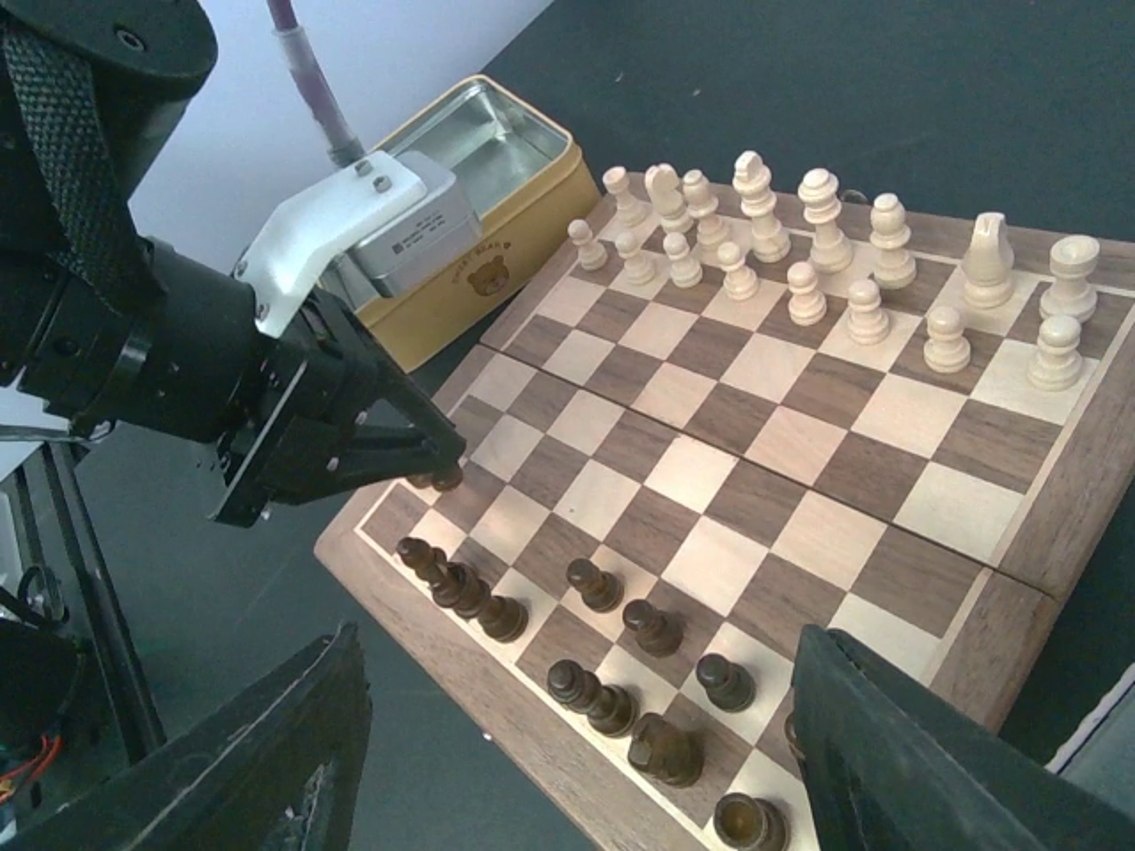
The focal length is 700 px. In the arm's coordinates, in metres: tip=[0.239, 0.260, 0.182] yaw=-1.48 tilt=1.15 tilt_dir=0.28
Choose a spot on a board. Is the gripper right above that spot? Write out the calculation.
Board: pixel (774, 477)
Spot straight below the gripper: (761, 808)
Offset right in the image ~ 0.019 m
Offset up in the image ~ 0.117 m
Image right, in the arm's axes = (cos(yaw), sin(yaw)) = (cos(-1.48), sin(-1.48)) = (0.091, -0.996)
Image up, in the arm's axes = (-sin(yaw), cos(yaw)) = (0.996, 0.091)
Move = offset right * image right + offset up * image up = 0.019 * (0.091, -0.996) + 0.117 * (0.996, 0.091) = (0.118, -0.008) m
Goal = tip + move = (0.239, 0.260) + (0.118, -0.008) = (0.357, 0.252) m
Distance to move = sqrt(0.118**2 + (-0.008)**2) = 0.118 m
Lined up (within 0.02 m)? 0.118 >= 0.02, so no
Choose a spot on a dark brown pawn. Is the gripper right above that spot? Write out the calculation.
Dark brown pawn: pixel (664, 752)
Spot straight below the gripper: (761, 808)
Offset right in the image ~ -0.026 m
Offset up in the image ~ 0.016 m
Image right, in the arm's axes = (cos(yaw), sin(yaw)) = (cos(-1.48), sin(-1.48)) = (0.091, -0.996)
Image up, in the arm's axes = (-sin(yaw), cos(yaw)) = (0.996, 0.091)
Move = offset right * image right + offset up * image up = -0.026 * (0.091, -0.996) + 0.016 * (0.996, 0.091) = (0.014, 0.027) m
Goal = tip + move = (0.239, 0.260) + (0.014, 0.027) = (0.253, 0.287) m
Distance to move = sqrt(0.014**2 + 0.027**2) = 0.030 m
Lined up (within 0.02 m)? 0.030 >= 0.02, so no
